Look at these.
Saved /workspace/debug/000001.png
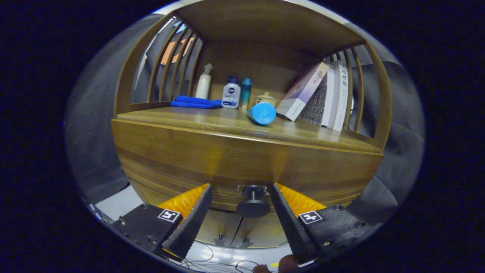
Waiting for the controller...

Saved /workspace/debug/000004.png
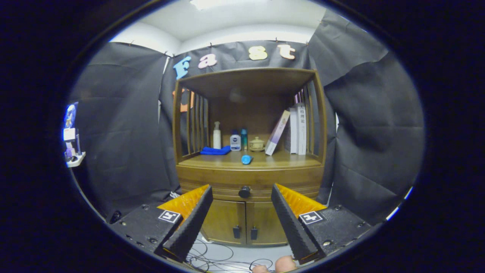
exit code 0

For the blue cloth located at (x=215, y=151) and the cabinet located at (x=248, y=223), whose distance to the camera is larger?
The blue cloth.
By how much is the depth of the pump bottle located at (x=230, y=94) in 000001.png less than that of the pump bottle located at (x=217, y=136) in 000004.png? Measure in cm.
30.4 cm.
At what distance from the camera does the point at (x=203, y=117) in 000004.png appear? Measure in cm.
Approximately 66.5 cm.
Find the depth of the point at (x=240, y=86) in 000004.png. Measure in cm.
Approximately 54.3 cm.
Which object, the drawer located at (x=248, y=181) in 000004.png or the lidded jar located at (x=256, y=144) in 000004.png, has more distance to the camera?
The lidded jar.
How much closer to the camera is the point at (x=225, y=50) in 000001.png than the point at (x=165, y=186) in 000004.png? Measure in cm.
70.5 cm.
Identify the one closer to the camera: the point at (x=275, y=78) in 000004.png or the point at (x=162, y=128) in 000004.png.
The point at (x=275, y=78) in 000004.png.
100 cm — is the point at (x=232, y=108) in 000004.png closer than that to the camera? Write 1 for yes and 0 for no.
1
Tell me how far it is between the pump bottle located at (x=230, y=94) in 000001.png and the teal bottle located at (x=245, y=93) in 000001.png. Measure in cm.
Approximately 5.8 cm.
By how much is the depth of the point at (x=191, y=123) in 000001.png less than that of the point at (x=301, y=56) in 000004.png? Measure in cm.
80.6 cm.
